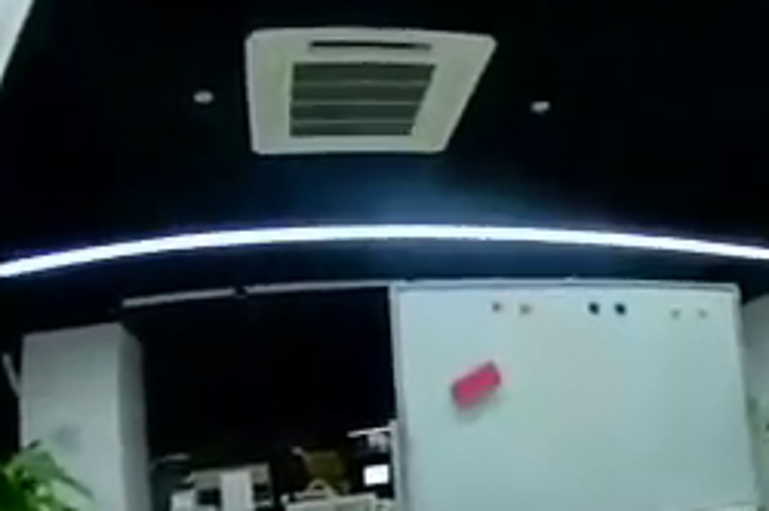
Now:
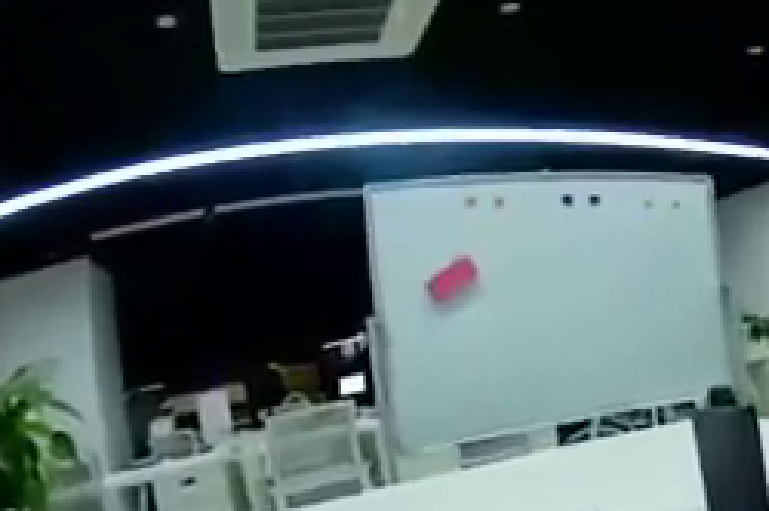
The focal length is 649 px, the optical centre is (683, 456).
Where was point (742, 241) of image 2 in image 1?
[767, 346]
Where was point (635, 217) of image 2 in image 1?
[661, 326]
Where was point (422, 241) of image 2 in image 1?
[447, 344]
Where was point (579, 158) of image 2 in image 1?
[606, 264]
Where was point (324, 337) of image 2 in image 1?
[350, 424]
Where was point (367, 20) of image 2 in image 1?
[400, 112]
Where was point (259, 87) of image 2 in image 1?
[293, 172]
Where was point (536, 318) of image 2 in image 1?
[560, 428]
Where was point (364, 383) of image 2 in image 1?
[387, 477]
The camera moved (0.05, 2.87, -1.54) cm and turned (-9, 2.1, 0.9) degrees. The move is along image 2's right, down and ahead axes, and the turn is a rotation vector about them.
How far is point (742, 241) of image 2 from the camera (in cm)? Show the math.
In image 1: (767, 346)
Lens distortion: too large to triangulate
Depth by eye ≈ 630.1 cm
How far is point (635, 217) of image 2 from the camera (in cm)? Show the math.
In image 1: (661, 326)
Lens distortion: too large to triangulate
Depth by eye ≈ 153.6 cm
